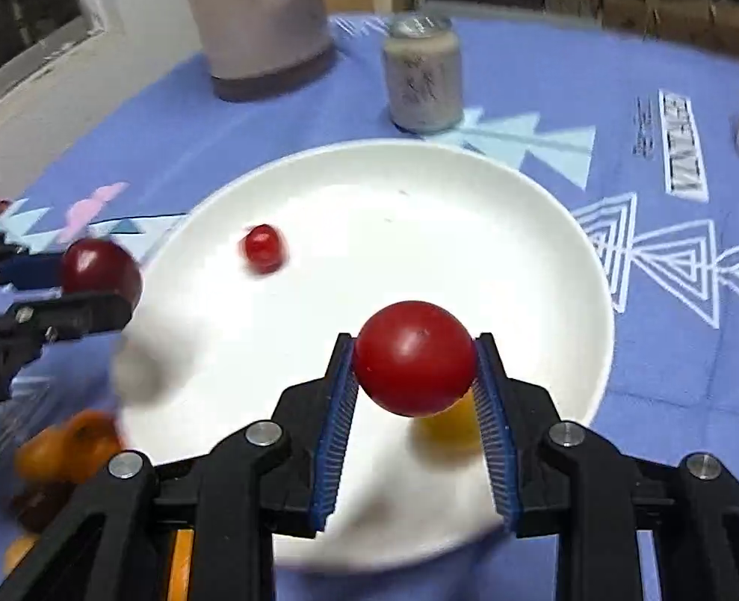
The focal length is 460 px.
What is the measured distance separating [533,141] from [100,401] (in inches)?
14.45

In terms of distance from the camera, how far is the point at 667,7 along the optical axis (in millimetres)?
827

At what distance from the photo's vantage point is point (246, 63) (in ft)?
1.423

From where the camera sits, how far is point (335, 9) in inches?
48.53

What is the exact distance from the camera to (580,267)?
0.213 meters

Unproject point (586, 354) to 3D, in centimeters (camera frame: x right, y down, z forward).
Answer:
(9.5, 2.7, 18.8)

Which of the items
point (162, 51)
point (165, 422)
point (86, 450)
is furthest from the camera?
point (162, 51)

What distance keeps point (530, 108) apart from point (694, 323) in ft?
0.813

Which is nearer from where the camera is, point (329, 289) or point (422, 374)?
point (422, 374)

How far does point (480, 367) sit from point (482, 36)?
51.5cm

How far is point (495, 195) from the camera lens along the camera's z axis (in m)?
0.265

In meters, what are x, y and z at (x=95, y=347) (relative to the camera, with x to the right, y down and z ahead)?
(-0.187, 0.038, 0.273)

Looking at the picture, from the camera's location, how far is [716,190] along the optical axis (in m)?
0.266

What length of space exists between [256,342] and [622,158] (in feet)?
0.970

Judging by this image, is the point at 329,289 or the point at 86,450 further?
the point at 329,289

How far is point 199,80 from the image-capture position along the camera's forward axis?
0.530 meters

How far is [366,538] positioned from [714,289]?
0.235 metres

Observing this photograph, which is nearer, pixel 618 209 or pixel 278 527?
pixel 278 527

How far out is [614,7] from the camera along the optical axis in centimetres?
93.2

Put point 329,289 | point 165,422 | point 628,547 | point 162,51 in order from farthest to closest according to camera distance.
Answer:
point 162,51
point 329,289
point 165,422
point 628,547

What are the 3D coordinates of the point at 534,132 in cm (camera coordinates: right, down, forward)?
(13.6, -13.7, 34.4)

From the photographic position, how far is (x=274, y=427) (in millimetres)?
81

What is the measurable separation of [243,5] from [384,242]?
0.309m
